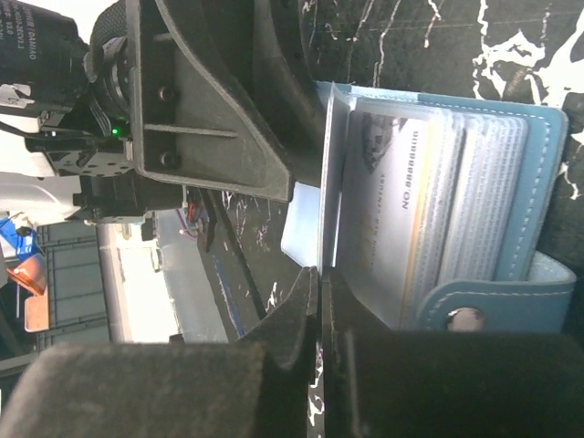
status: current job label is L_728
Need the camera-distance difference: pixel <68, 257> minus the card holder at <524, 182>. -> 99.4 in
What distance is there between pixel <313, 50> and pixel <44, 278>? -> 112.0 in
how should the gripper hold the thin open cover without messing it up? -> pinch it gently, don't bend or tear it
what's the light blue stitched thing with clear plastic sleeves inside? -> a card holder
how far between the card holder at <524, 182> and pixel <503, 229> -> 0.6 in
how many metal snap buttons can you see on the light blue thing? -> just one
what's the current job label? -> L_728
